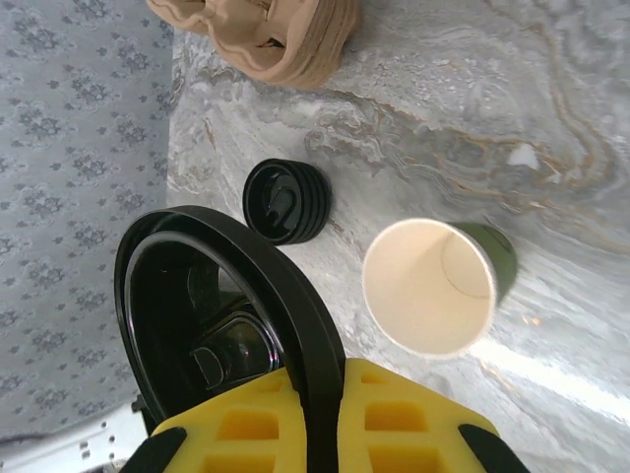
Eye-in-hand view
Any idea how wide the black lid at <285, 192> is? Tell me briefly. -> About 0.096 m.
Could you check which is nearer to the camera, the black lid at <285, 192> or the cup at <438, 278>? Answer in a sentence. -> The cup is closest.
